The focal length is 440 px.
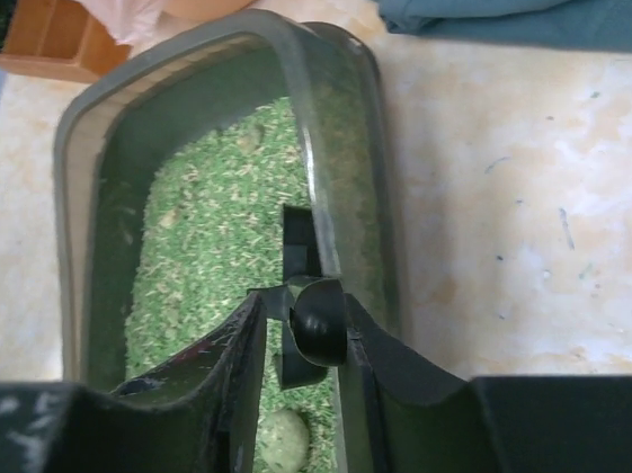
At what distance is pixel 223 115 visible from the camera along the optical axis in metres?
0.366

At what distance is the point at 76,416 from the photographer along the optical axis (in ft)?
0.107

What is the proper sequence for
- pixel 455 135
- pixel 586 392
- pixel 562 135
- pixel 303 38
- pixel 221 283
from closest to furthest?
pixel 586 392
pixel 303 38
pixel 562 135
pixel 455 135
pixel 221 283

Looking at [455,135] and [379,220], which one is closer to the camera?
[379,220]

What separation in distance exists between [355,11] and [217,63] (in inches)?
5.02

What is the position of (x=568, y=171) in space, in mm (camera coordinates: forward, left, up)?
(251, -144, 37)

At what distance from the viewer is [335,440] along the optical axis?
0.245 m

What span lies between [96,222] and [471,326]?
29.0 centimetres

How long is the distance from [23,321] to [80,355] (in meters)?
0.251

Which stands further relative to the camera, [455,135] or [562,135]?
[455,135]

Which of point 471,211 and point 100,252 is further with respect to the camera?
point 100,252

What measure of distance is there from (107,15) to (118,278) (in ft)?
0.666

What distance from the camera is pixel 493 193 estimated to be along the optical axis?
269 millimetres

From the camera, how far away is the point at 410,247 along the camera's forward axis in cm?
29.0

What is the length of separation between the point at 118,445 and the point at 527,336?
251mm

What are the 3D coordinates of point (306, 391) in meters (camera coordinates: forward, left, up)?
(0.280, 0.006, -0.099)

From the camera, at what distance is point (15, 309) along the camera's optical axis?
0.515 m

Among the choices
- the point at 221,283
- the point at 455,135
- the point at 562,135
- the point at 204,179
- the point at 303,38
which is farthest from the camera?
the point at 204,179

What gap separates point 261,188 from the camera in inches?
12.91

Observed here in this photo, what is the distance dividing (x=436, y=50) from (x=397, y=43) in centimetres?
3.1

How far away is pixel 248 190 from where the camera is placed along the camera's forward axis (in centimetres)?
33.4

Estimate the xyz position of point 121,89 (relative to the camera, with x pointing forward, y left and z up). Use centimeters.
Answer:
(29.3, 13.0, 9.8)

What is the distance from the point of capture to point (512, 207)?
263 millimetres
